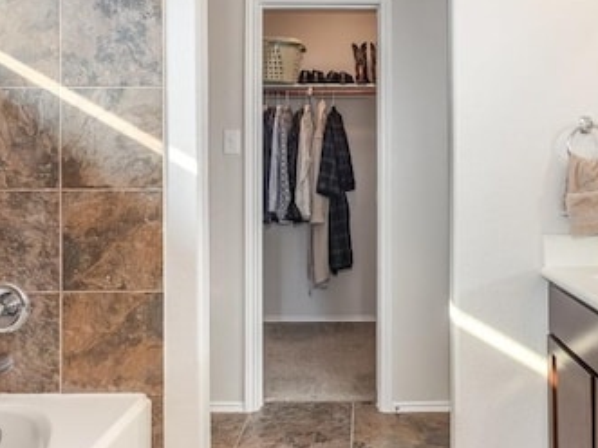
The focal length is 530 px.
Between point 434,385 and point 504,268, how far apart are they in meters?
1.10

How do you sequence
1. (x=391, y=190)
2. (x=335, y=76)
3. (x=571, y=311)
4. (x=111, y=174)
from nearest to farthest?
(x=571, y=311)
(x=111, y=174)
(x=391, y=190)
(x=335, y=76)

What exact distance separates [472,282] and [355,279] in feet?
8.06

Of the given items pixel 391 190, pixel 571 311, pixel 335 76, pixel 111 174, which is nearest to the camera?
pixel 571 311

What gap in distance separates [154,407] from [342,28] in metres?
3.08

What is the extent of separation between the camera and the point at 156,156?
175 centimetres

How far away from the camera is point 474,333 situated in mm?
1687

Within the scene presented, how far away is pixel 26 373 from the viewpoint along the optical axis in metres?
1.86

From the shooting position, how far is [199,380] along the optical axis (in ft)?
5.95

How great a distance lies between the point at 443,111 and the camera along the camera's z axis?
2.44m

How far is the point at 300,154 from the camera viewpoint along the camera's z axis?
355 cm

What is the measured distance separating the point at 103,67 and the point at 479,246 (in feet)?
4.38

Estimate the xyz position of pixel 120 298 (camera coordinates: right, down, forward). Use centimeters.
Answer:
(-56, 23, 182)

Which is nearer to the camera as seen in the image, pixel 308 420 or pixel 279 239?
pixel 308 420

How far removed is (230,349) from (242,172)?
0.85m

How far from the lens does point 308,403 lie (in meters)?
2.74

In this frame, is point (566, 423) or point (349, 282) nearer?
point (566, 423)

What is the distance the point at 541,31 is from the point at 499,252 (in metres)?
0.73

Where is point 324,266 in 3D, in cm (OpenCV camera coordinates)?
(21, 30, 390)

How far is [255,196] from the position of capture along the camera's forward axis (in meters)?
2.59

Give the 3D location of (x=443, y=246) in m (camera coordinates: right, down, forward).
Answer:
(0.71, 0.11, 2.50)

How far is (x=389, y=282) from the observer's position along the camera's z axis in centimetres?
253
